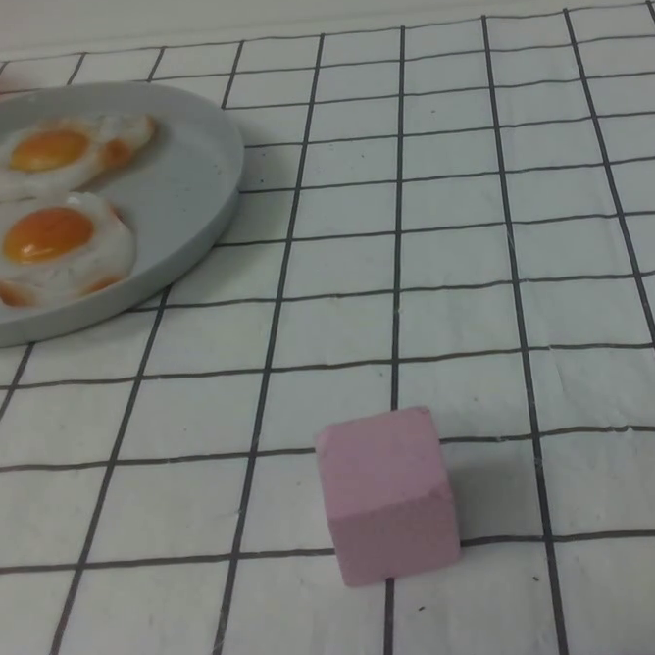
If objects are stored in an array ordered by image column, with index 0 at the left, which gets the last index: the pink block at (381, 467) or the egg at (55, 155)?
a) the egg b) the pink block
b) the pink block
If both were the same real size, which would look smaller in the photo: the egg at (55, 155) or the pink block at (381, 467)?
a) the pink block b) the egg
b) the egg
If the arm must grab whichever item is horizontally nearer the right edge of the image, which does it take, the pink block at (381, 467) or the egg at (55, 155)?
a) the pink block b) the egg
a) the pink block
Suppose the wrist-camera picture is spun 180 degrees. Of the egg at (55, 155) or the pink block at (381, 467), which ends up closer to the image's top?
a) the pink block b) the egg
a) the pink block
